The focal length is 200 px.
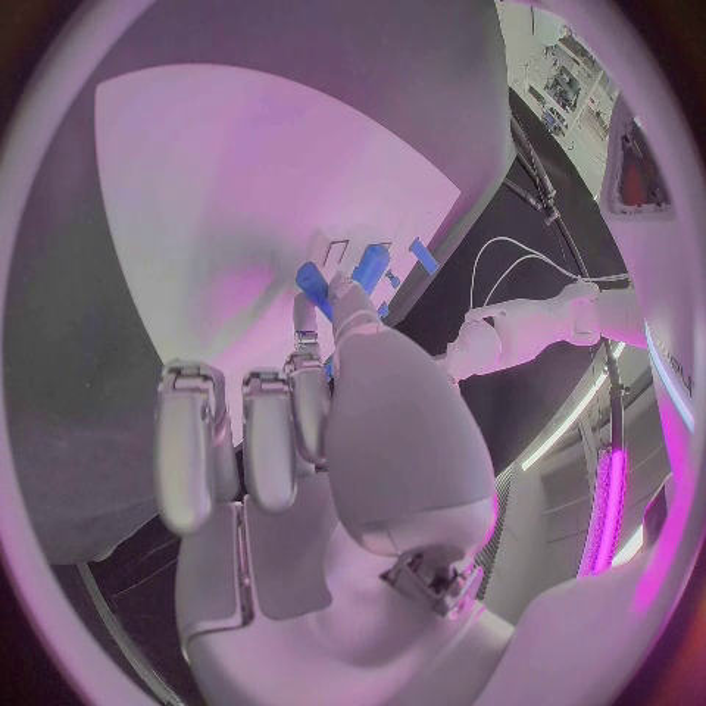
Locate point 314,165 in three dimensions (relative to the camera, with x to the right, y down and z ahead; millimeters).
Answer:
(-16, -77, 84)

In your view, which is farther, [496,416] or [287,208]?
[496,416]

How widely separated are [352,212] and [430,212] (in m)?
0.15

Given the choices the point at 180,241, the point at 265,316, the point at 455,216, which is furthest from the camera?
the point at 455,216

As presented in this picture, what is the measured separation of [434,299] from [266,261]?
72.7 cm

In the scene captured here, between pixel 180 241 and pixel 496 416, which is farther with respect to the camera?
pixel 496 416

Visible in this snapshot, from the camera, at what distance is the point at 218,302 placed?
0.10 meters

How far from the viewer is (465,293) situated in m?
0.63

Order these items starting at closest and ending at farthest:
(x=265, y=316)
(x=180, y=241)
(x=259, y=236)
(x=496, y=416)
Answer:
1. (x=180, y=241)
2. (x=259, y=236)
3. (x=265, y=316)
4. (x=496, y=416)

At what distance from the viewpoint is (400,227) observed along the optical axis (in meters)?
0.20

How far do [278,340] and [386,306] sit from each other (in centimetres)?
21.7

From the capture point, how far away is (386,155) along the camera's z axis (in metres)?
0.11

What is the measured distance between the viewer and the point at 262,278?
11.6 centimetres

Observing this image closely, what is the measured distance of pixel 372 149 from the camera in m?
0.10

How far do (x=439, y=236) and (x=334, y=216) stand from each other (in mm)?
303

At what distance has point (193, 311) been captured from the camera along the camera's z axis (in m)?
0.09

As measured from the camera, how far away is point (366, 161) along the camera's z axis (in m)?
0.10

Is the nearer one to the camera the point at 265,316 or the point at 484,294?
the point at 265,316

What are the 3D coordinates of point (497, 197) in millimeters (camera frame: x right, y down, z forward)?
(506, -412, 467)

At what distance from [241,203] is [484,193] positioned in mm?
560

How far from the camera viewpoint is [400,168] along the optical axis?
12.8cm

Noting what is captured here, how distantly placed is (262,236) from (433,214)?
0.787ft

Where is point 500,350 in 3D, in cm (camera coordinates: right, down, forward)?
(29.5, -0.2, 31.0)
